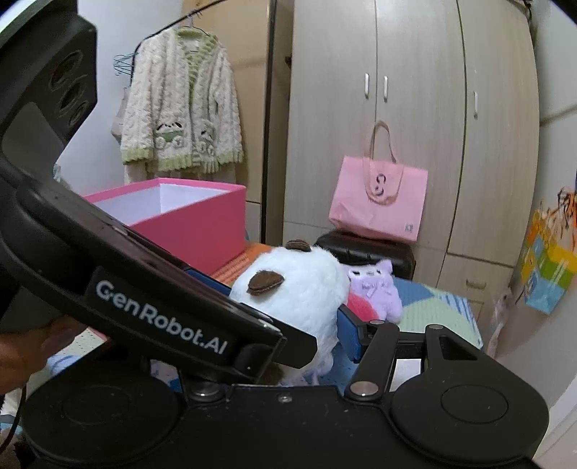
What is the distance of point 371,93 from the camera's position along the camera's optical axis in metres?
0.85

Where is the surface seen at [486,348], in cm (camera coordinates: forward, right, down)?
(80.6, 82.0, 39.5)

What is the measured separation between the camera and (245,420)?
0.05m

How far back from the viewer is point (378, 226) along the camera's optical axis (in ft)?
2.83

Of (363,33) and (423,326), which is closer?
(423,326)

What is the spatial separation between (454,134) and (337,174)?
0.50 meters

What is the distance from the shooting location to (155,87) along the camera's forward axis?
802 millimetres

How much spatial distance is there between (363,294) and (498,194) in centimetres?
91.1

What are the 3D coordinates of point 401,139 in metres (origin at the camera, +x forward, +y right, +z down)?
(0.871, 0.436, -0.413)

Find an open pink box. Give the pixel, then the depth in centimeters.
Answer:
(188,216), 30.2 centimeters

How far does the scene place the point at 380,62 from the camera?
0.79 meters

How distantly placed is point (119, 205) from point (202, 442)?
0.47 meters

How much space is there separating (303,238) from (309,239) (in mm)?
25

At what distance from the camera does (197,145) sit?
3.380ft

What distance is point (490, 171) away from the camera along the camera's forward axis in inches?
29.84

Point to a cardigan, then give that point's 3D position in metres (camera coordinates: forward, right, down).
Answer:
(180,108), at (0.906, -0.413, -0.569)

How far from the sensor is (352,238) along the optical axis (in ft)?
3.06

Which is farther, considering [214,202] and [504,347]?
[504,347]

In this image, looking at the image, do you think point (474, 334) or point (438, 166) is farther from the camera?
point (438, 166)
